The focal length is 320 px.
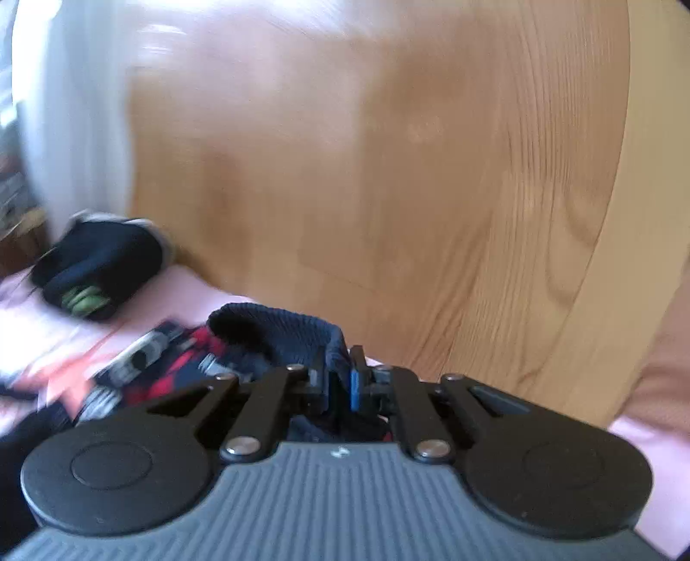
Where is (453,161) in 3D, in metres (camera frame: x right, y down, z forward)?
(0.084, -0.107, 0.234)

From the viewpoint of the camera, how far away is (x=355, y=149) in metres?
0.28

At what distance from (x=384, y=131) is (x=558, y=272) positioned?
0.618 ft

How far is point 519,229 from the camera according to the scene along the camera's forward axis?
8.71 inches

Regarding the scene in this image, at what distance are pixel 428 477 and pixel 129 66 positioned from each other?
824mm

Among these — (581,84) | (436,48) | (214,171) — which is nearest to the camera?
(581,84)

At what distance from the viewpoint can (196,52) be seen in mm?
345

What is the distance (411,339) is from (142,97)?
64.8 cm

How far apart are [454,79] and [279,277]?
0.940ft

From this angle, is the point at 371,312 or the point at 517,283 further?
the point at 371,312

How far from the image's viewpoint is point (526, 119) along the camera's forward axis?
0.19 m

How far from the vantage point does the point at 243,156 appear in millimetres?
357

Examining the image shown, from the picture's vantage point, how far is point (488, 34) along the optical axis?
0.581ft

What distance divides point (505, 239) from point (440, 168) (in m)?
0.08

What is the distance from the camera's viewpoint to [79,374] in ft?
0.80

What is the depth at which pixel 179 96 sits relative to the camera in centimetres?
39.0

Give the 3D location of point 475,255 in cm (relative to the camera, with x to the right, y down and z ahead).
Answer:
(10.3, -3.1, 24.8)

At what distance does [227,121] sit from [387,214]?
0.849 feet

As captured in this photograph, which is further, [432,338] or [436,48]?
[432,338]

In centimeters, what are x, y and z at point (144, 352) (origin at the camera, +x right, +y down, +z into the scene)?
(-19.4, 5.6, 25.5)

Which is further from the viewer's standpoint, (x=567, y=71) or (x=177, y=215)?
(x=177, y=215)

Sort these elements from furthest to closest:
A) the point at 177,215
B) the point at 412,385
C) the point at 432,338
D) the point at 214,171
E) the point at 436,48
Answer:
1. the point at 177,215
2. the point at 214,171
3. the point at 432,338
4. the point at 436,48
5. the point at 412,385

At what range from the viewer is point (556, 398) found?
0.754 feet
